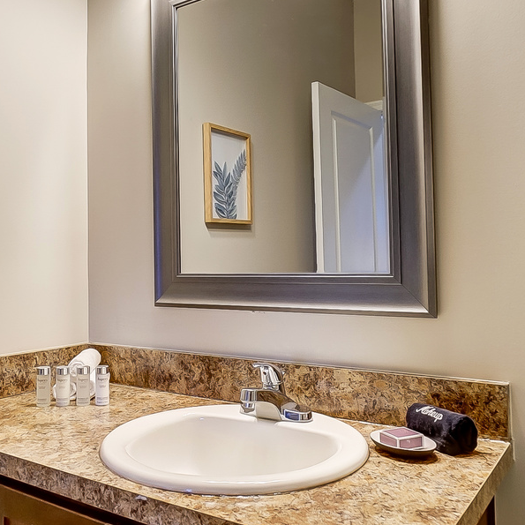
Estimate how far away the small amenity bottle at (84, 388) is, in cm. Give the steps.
Edge pixels: (82, 364), (85, 405)
Actual span ≈ 9.4 cm
Span in the image = √((85 - 82)² + (405 - 364)²) = 41 px
Focal length ≈ 570 px
Distance from the camera = focal length · actual span / span in the image = 570 · 9.4 / 41 = 130.7 cm
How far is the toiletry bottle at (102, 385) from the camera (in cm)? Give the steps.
Edge pixels: (102, 365), (102, 405)
Actual span ≈ 9.1 cm
Span in the image = 405 - 365 = 40 px
Distance from the camera = focal length · actual span / span in the image = 570 · 9.1 / 40 = 129.7 cm
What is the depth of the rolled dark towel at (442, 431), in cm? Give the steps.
Edge pixels: (405, 419), (477, 440)
Actual span ≈ 12.1 cm
Span in the image = √((477 - 405)² + (440 - 419)²) = 75 px
Distance from the camera = focal length · actual span / span in the image = 570 · 12.1 / 75 = 92.0 cm
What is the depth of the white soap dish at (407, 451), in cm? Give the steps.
Edge pixels: (369, 438), (436, 444)
Actual span ≈ 10.7 cm
Span in the image = √((436 - 369)² + (444 - 438)²) = 67 px
Distance from the camera = focal length · actual span / span in the image = 570 · 10.7 / 67 = 91.0 cm
